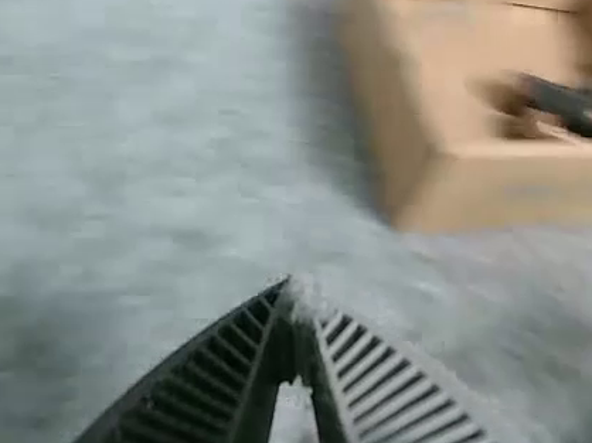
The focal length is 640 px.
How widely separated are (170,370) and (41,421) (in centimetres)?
9.3

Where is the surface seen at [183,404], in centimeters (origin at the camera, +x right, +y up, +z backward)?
(-1.7, -2.8, -9.9)

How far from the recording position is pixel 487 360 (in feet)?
0.701

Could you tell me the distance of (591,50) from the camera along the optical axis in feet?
1.079

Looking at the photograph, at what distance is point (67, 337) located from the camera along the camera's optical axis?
194mm

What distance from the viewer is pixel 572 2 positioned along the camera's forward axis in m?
0.340

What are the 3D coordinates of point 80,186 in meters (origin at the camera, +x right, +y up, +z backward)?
(-0.075, 0.012, -0.227)

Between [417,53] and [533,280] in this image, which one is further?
[417,53]

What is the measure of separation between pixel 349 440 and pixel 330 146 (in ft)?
0.592

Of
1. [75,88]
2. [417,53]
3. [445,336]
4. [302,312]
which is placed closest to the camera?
[302,312]

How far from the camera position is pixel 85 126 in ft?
0.796

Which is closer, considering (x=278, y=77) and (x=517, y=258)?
(x=517, y=258)

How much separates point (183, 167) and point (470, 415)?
0.552 ft

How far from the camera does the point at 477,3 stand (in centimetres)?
33.4

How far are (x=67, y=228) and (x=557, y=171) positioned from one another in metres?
0.168

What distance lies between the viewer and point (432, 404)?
9.5 cm

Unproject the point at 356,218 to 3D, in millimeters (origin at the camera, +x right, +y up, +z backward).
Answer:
(23, 1, -239)

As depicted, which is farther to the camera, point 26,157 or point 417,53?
point 417,53

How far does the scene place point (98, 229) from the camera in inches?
8.57

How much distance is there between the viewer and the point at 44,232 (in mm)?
213

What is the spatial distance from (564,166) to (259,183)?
110 millimetres

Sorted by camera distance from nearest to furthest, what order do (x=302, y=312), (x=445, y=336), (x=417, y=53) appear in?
(x=302, y=312) < (x=445, y=336) < (x=417, y=53)

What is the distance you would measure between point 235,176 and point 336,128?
5.1 centimetres
